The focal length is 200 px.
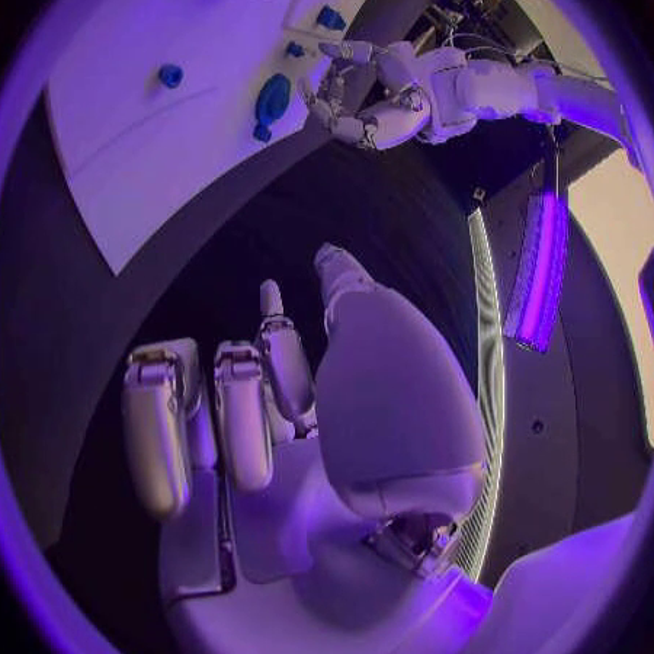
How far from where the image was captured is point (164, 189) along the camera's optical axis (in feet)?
0.445

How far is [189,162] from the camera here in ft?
0.481

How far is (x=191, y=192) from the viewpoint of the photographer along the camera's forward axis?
0.585 ft

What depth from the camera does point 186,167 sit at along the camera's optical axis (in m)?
0.147

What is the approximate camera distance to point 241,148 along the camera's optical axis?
0.215m

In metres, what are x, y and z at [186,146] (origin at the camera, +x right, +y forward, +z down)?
(-0.138, 0.129, -0.141)

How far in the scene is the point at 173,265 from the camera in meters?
0.236

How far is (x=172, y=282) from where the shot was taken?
25.0 cm

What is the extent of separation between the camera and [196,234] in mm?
255

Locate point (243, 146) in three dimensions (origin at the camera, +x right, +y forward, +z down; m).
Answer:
(-0.116, 0.212, -0.201)

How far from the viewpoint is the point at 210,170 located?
186mm

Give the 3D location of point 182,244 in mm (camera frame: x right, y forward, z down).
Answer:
(-215, 232, -97)

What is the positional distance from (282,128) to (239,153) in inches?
4.38
